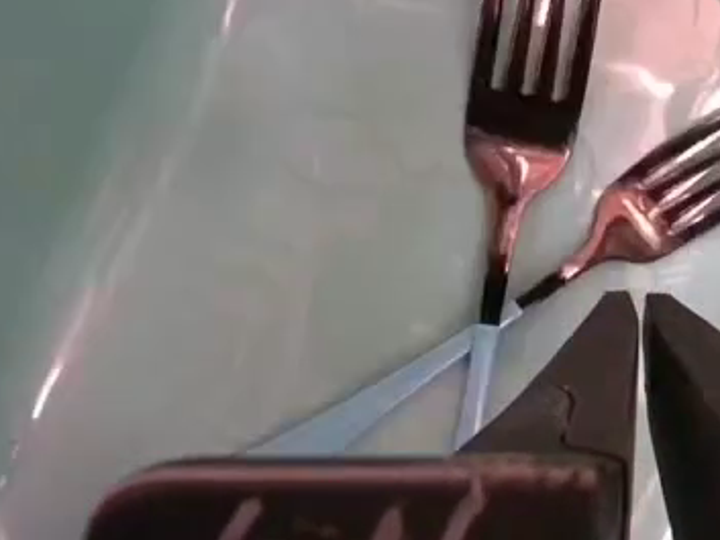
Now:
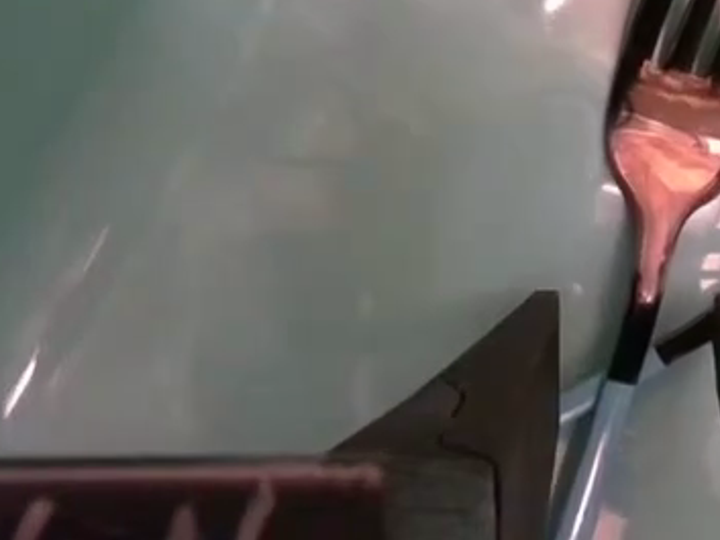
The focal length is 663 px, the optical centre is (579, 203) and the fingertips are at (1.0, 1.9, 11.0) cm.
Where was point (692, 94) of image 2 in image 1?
[525, 111]
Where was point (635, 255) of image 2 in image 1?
[492, 233]
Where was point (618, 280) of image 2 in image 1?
[481, 251]
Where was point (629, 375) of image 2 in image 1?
[493, 320]
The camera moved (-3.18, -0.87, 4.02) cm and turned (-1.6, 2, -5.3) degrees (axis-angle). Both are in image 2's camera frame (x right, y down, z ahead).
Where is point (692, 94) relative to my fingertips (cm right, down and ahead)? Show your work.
Match in image 1: (525, 111)
Lens distortion: small
With the camera's turn undone = (525, 111) rotated by (1.6, -2, 5.3) degrees = (511, 86)
Disparity in x = 511 - 692 = -181 px
Pixels from centre = 511 - 579 = -68 px
Depth = (focal length · move right - pixels from centre · move ahead) / disparity = (663 · (-3.18) - (-68) · 4.02) / (-181) = (-2108.34 - (-273.36)) / (-181) = -1834.98 / (-181) = 10.1 cm
Right of the camera = (x - centre x) · depth / focal length = (692 - 579) · 10.1 / 663 = 1.7 cm
Down from the camera = (y - centre y) · depth / focal length = (94 - 203) · 10.1 / 663 = -1.7 cm
Offset = (right, down, depth) - fingertips = (1.7, -1.7, 10.1) - (1.0, 1.9, 11.0) = (0.7, -3.6, -0.9) cm
Would closing now pinch that exact spot? no
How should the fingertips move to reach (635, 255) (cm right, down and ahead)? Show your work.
Match in image 1: (492, 233)
Lens distortion: small
With the camera's turn undone = (492, 233) rotated by (1.6, -2, 5.3) degrees = (467, 205)
Disparity in x = 467 - 635 = -168 px
Pixels from centre = 467 - 579 = -112 px
Depth = (focal length · move right - pixels from centre · move ahead) / disparity = (663 · (-3.18) - (-112) · 4.02) / (-168) = (-2108.34 - (-450.24)) / (-168) = -1658.1 / (-168) = 9.9 cm
Right of the camera = (x - centre x) · depth / focal length = (635 - 579) · 9.9 / 663 = 0.8 cm
Down from the camera = (y - centre y) · depth / focal length = (255 - 203) · 9.9 / 663 = 0.8 cm
Offset = (right, down, depth) - fingertips = (0.8, 0.8, 9.9) - (1.0, 1.9, 11.0) = (-0.2, -1.1, -1.1) cm
Would closing now pinch that exact spot? maybe
